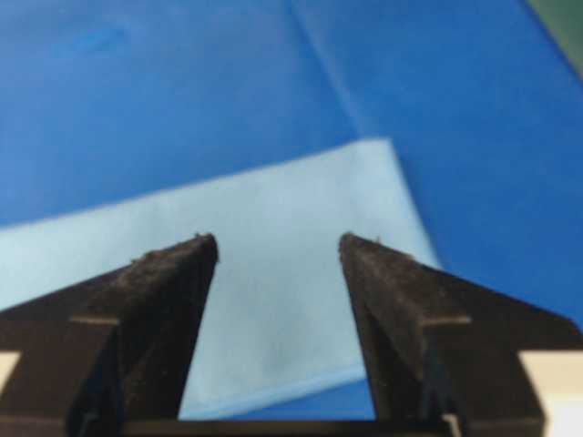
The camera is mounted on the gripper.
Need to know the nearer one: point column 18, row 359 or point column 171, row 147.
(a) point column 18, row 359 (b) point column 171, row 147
a
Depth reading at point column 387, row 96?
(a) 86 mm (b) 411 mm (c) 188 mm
b
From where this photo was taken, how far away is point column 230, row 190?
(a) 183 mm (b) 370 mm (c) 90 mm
b
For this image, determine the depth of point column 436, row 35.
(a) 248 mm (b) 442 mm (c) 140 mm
b
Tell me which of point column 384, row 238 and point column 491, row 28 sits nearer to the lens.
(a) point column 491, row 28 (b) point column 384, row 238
b
